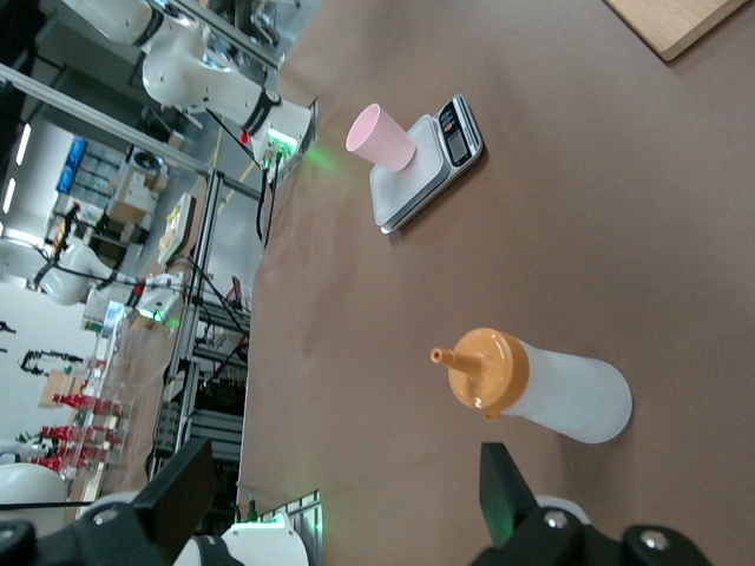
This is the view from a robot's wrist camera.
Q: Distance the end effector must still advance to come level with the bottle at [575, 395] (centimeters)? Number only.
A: 15.8
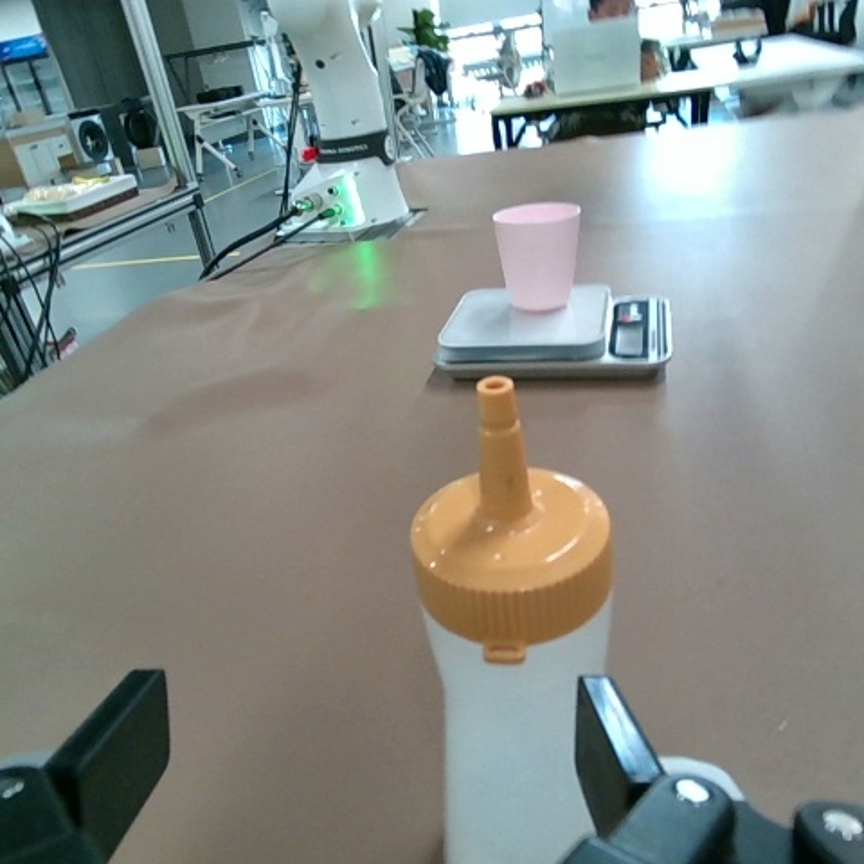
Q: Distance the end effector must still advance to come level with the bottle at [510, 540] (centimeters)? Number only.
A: 1.0
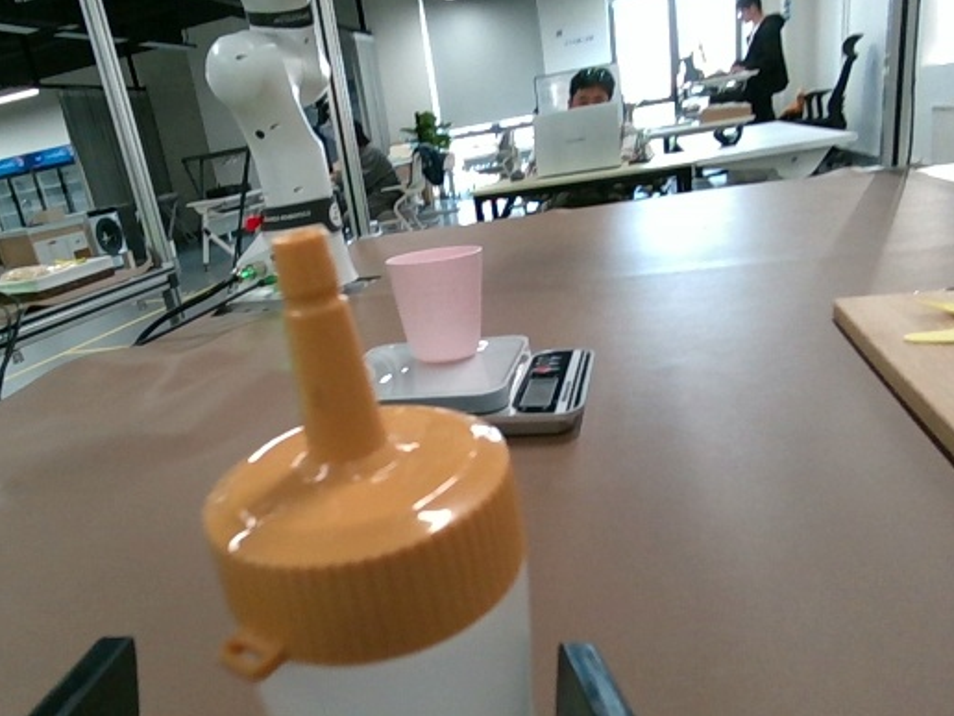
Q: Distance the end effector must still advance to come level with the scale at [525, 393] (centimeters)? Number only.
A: 37.4
